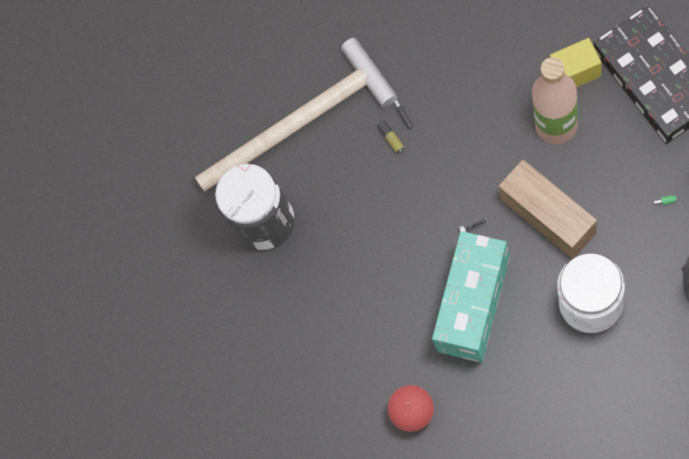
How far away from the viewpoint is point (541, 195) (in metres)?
2.424

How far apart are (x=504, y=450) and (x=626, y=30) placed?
2.029ft

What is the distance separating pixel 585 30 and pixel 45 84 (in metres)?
0.805

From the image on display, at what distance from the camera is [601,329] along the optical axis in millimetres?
2417

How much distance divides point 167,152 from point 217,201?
8.79 inches

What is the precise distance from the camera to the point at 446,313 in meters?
2.379

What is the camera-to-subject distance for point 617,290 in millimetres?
2324

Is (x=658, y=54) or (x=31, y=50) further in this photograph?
(x=31, y=50)

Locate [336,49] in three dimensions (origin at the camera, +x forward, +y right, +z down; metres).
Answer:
(2.597, -0.012, -0.264)

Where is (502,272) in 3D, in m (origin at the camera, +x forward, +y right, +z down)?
(2.429, 0.217, 0.060)

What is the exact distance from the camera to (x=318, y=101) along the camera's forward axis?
100.50 inches

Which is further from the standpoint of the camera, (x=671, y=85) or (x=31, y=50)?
(x=31, y=50)

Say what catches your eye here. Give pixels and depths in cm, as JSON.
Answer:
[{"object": "block", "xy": [547, 209], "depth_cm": 241.8}, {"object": "plug", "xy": [403, 115], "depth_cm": 254.7}]

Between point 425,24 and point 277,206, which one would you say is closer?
point 277,206

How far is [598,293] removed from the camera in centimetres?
232.7

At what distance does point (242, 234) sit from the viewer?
244.9 cm

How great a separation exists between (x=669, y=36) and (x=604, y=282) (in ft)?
1.300

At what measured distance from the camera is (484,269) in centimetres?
238.8
